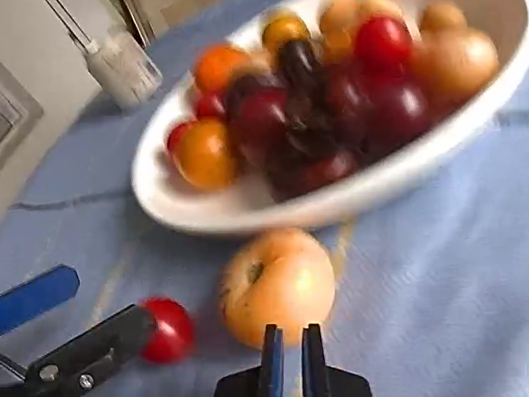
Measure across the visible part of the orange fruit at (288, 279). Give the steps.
Real span: about 4.7 cm
Edge pixels: (227, 328), (327, 250)
Span in pixels = sqrt((327 - 227)^2 + (328 - 250)^2) = 127 px
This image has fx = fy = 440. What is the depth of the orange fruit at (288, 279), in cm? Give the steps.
Distance = focal length * real span / span in pixels = 440 * 4.7 / 127 = 16.3 cm
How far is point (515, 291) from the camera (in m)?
0.137
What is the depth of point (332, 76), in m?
0.159
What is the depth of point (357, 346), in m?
0.157
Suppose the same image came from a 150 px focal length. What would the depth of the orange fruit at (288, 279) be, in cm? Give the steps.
Distance = focal length * real span / span in pixels = 150 * 4.7 / 127 = 5.6 cm
